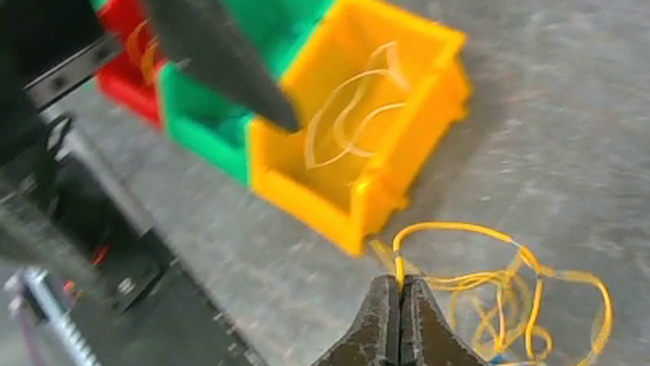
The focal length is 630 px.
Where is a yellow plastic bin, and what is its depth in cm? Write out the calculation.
Position in the image: (323, 87)
Opposite edges: (293, 215), (424, 19)
Span in the image = √((424 - 293)² + (215 - 19)²) = 236 px
True span ≈ 18.4 cm
Depth = focal length × true span / span in the image = 630 × 18.4 / 236 = 49.1 cm
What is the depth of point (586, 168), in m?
0.48
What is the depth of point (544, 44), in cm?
53.0
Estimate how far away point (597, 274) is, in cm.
45.2
